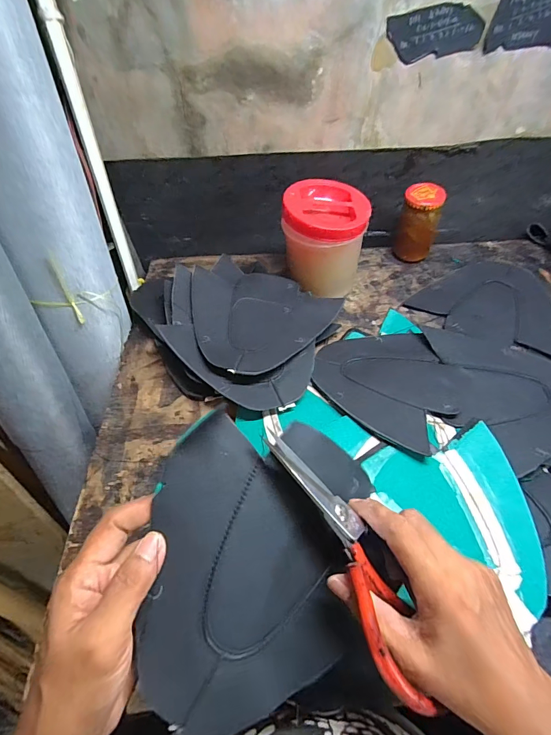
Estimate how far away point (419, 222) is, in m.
0.595
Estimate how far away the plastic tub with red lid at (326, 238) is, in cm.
57.5
